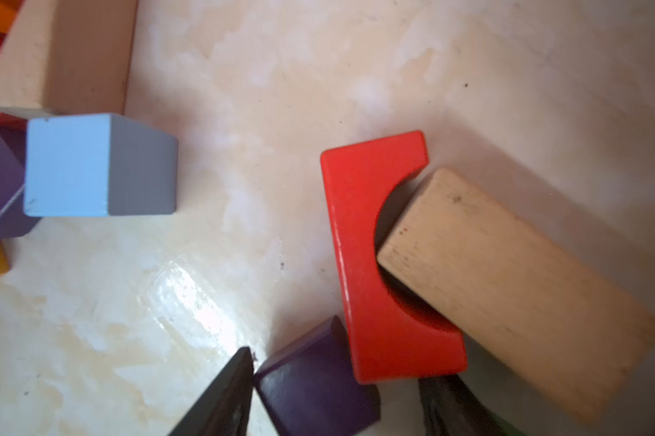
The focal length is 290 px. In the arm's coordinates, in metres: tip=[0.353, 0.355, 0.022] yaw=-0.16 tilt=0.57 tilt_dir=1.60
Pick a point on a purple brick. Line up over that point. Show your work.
Purple brick: at (320, 407)
Where the gripper would land: (334, 363)
Error right in the picture: about -0.002 m
Error up in the picture: about -0.006 m
Picture right, in the arm's axes = (cos(yaw), sin(yaw)) = (cos(-0.16), sin(-0.16)) = (0.987, -0.159)
Picture up, in the arm's axes = (-sin(yaw), cos(yaw)) = (0.159, 0.987)
Move = error right * picture right + error up * picture up = -0.002 * (0.987, -0.159) + (-0.006) * (0.159, 0.987) = (-0.003, -0.006) m
Target = tip + move = (0.353, 0.355) + (-0.003, -0.006) = (0.350, 0.349) m
Distance to move = sqrt((-0.003)^2 + (-0.006)^2) = 0.007 m
Lined up to begin with (within 0.02 m)? 0.007 < 0.02, so yes
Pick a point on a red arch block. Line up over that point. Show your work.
Red arch block: at (406, 341)
Where the gripper would land: (334, 363)
Error right in the picture: about 0.021 m
Error up in the picture: about 0.016 m
Picture right, in the arm's axes = (cos(yaw), sin(yaw)) = (cos(-0.16), sin(-0.16)) = (0.987, -0.159)
Picture up, in the arm's axes = (-sin(yaw), cos(yaw)) = (0.159, 0.987)
Move = error right * picture right + error up * picture up = 0.021 * (0.987, -0.159) + 0.016 * (0.159, 0.987) = (0.023, 0.012) m
Target = tip + move = (0.353, 0.355) + (0.023, 0.012) = (0.376, 0.367) m
Distance to move = sqrt(0.023^2 + 0.012^2) = 0.026 m
Lined up to begin with (within 0.02 m)? 0.026 >= 0.02, so no
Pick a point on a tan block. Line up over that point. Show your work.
Tan block: at (63, 63)
Where the gripper would land: (334, 363)
Error right in the picture: about -0.091 m
Error up in the picture: about 0.092 m
Picture right, in the arm's axes = (cos(yaw), sin(yaw)) = (cos(-0.16), sin(-0.16)) = (0.987, -0.159)
Picture up, in the arm's axes = (-sin(yaw), cos(yaw)) = (0.159, 0.987)
Move = error right * picture right + error up * picture up = -0.091 * (0.987, -0.159) + 0.092 * (0.159, 0.987) = (-0.075, 0.105) m
Target = tip + move = (0.353, 0.355) + (-0.075, 0.105) = (0.278, 0.460) m
Distance to move = sqrt((-0.075)^2 + 0.105^2) = 0.129 m
Lined up to begin with (within 0.02 m)? 0.129 >= 0.02, so no
